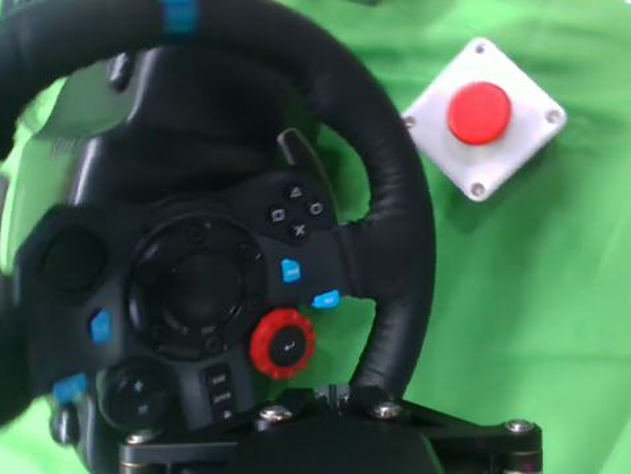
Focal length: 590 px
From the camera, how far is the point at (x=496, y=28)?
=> About 39.5cm
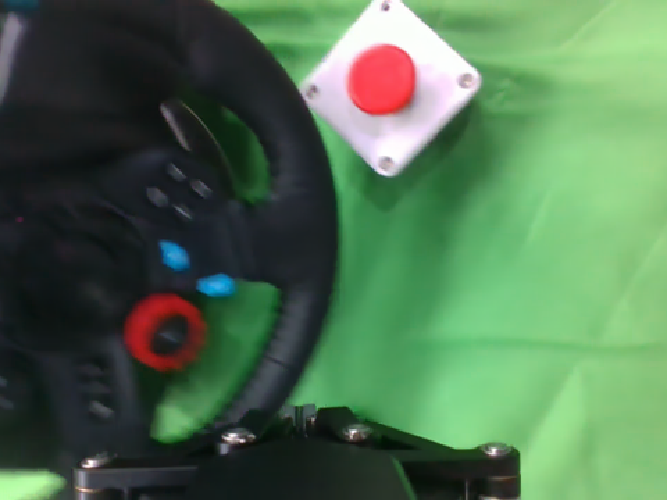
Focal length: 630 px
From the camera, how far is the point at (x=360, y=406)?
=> About 42.0cm
